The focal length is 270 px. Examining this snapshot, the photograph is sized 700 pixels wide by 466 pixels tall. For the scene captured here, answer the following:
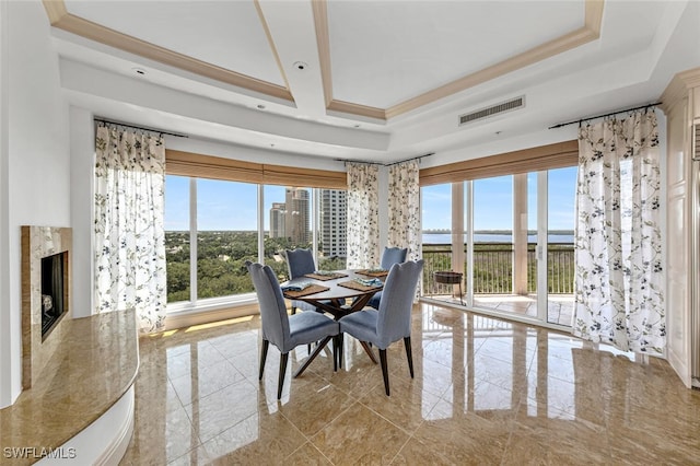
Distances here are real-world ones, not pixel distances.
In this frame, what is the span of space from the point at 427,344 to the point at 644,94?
3.19 meters

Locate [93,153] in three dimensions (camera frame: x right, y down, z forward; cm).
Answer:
(-276, -85, 288)

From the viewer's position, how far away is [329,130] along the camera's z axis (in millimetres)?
3818

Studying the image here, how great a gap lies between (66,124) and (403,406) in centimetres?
394

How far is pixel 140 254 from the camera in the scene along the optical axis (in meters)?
3.20

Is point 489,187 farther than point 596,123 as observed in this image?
Yes

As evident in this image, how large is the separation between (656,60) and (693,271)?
1.69 meters

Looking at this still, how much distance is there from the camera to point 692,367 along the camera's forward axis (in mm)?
2154

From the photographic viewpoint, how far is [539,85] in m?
2.73

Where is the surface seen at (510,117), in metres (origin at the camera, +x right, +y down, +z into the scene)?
(1.78, -1.28, 2.97)

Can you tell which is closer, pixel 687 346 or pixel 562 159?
pixel 687 346

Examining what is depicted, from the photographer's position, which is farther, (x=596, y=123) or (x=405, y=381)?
(x=596, y=123)

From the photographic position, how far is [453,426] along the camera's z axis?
1792 millimetres

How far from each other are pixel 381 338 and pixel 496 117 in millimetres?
2724

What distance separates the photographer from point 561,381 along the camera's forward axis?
2270 millimetres

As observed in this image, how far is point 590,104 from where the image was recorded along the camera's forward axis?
8.71 feet

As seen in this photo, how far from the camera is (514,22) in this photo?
78.1 inches

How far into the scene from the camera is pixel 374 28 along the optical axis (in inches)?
80.3

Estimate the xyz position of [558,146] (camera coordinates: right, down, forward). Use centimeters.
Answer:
(252, -105, 324)

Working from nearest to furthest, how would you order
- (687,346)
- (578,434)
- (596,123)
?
(578,434) < (687,346) < (596,123)

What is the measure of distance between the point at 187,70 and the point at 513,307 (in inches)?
199

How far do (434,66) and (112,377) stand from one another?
343 cm

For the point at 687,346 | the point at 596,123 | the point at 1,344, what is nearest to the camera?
the point at 1,344
